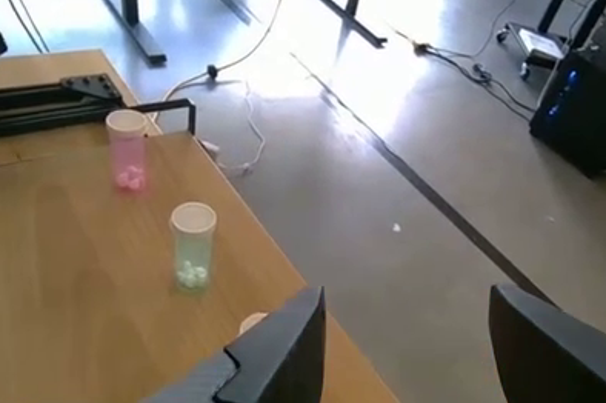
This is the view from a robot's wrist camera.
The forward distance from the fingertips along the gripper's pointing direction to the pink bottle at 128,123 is 0.262 meters.
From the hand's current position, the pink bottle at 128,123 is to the left.
